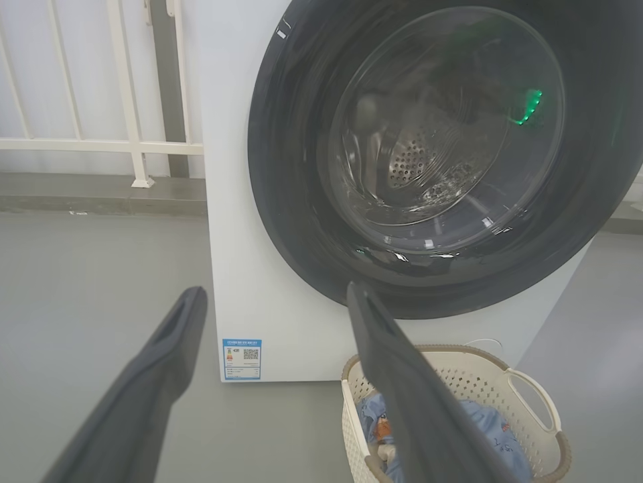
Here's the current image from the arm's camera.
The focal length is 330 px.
[INFO] Euclidean the white railing near column 25, row 143–the spot at pixel column 45, row 310: 30.8 in
[INFO] closer: the white railing near column 25, row 143 or the spot at pixel column 373, row 397: the spot at pixel column 373, row 397
[INFO] point-to-point distance the spot at pixel column 373, row 397–the spot at pixel column 147, row 229: 37.1 in
[INFO] depth reading for the spot at pixel column 45, row 310: 28.1 in
[INFO] lens-to-spot at pixel column 39, row 219 distance: 42.8 in
[INFO] the spot at pixel column 147, row 229 camera distance: 43.4 in
[INFO] the spot at pixel column 155, row 135 ↔ the spot at pixel column 39, row 219 distance: 20.7 in
